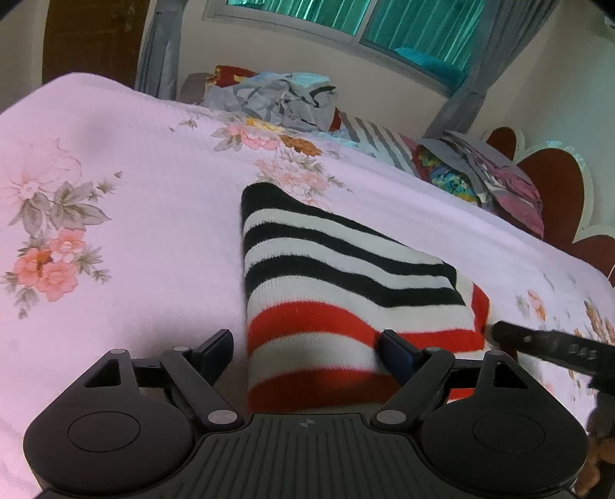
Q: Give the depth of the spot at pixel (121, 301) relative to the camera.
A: 134 mm
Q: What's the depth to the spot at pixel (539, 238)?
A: 1030 mm
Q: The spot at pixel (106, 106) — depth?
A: 226 mm
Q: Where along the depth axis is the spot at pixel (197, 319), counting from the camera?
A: 148 mm
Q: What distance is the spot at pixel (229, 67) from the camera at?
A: 1105 mm
